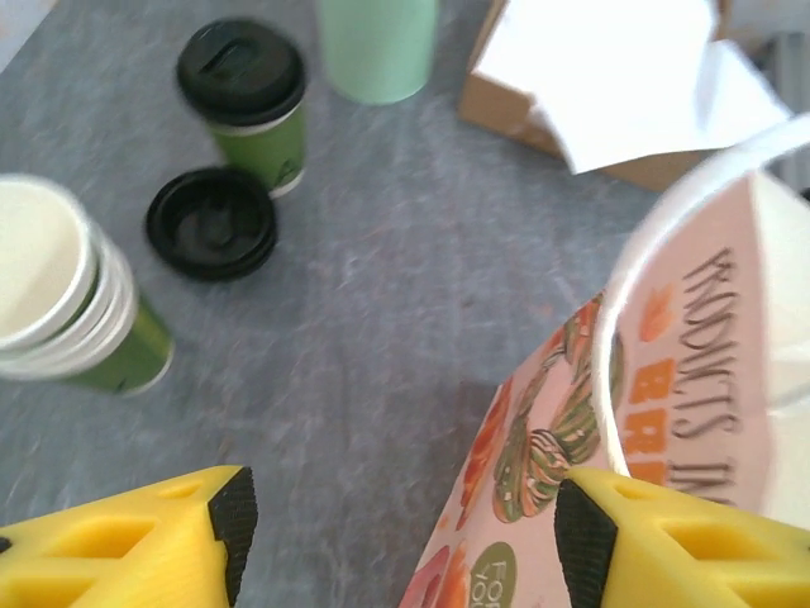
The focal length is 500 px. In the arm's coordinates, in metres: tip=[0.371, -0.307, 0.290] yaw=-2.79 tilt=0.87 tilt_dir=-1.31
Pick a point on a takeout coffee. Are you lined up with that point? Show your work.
Takeout coffee: pixel (247, 95)
Going straight down, the gripper lands at: (372, 513)
Error right in the image ≈ -0.086 m
Error up in the image ≈ 0.245 m
Image right, in the arm's axes = (cos(yaw), sin(yaw)) = (cos(-2.79), sin(-2.79)) = (-0.939, -0.344)
Image up, in the arm's axes = (-sin(yaw), cos(yaw)) = (0.344, -0.939)
Move = error right × image right + error up × image up = -0.086 × (-0.939, -0.344) + 0.245 × (0.344, -0.939) = (0.165, -0.200) m
New position = tip + move = (0.371, -0.307) + (0.165, -0.200) = (0.536, -0.507) m
Distance to move = √(0.165² + (-0.200)²) = 0.259 m
Lined up (within 0.02 m)? 0.259 ≥ 0.02, so no
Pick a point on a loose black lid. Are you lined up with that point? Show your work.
Loose black lid: pixel (211, 224)
Going straight down, the gripper lands at: (372, 513)
Error right in the image ≈ -0.124 m
Error up in the image ≈ 0.201 m
Image right, in the arm's axes = (cos(yaw), sin(yaw)) = (cos(-2.79), sin(-2.79)) = (-0.939, -0.344)
Image up, in the arm's axes = (-sin(yaw), cos(yaw)) = (0.344, -0.939)
Move = error right × image right + error up × image up = -0.124 × (-0.939, -0.344) + 0.201 × (0.344, -0.939) = (0.186, -0.146) m
New position = tip + move = (0.371, -0.307) + (0.186, -0.146) = (0.557, -0.453) m
Distance to move = √(0.186² + (-0.146)²) = 0.236 m
Lined up (within 0.02 m)? 0.236 ≥ 0.02, so no
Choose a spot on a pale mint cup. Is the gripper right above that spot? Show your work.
Pale mint cup: pixel (377, 44)
Going straight down, the gripper lands at: (372, 513)
Error right in the image ≈ -0.002 m
Error up in the image ≈ 0.363 m
Image right, in the arm's axes = (cos(yaw), sin(yaw)) = (cos(-2.79), sin(-2.79)) = (-0.939, -0.344)
Image up, in the arm's axes = (-sin(yaw), cos(yaw)) = (0.344, -0.939)
Move = error right × image right + error up × image up = -0.002 × (-0.939, -0.344) + 0.363 × (0.344, -0.939) = (0.127, -0.340) m
New position = tip + move = (0.371, -0.307) + (0.127, -0.340) = (0.498, -0.647) m
Distance to move = √(0.127² + (-0.340)²) = 0.363 m
Lined up (within 0.02 m)? 0.363 ≥ 0.02, so no
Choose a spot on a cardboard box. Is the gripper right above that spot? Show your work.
Cardboard box: pixel (506, 120)
Going straight down, the gripper lands at: (372, 513)
Error right in the image ≈ 0.117 m
Error up in the image ≈ 0.329 m
Image right, in the arm's axes = (cos(yaw), sin(yaw)) = (cos(-2.79), sin(-2.79)) = (-0.939, -0.344)
Image up, in the arm's axes = (-sin(yaw), cos(yaw)) = (0.344, -0.939)
Move = error right × image right + error up × image up = 0.117 × (-0.939, -0.344) + 0.329 × (0.344, -0.939) = (0.003, -0.349) m
New position = tip + move = (0.371, -0.307) + (0.003, -0.349) = (0.374, -0.656) m
Distance to move = √(0.003² + (-0.349)²) = 0.349 m
Lined up (within 0.02 m)? 0.349 ≥ 0.02, so no
